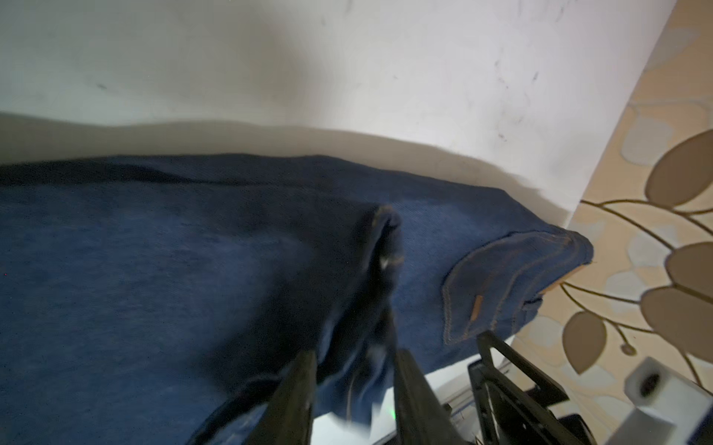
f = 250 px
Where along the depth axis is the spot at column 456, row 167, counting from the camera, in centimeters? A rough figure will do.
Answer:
The depth is 21 centimeters.
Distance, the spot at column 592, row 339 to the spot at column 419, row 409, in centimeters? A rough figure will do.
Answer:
About 59 centimeters apart.
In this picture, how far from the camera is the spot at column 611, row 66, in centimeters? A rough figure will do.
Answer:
Roughly 29 centimeters.
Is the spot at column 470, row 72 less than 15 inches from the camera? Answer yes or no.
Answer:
yes
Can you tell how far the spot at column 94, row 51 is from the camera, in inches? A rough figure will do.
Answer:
Close to 4 inches.
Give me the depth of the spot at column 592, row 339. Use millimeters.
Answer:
It's roughly 449 millimeters from the lens.
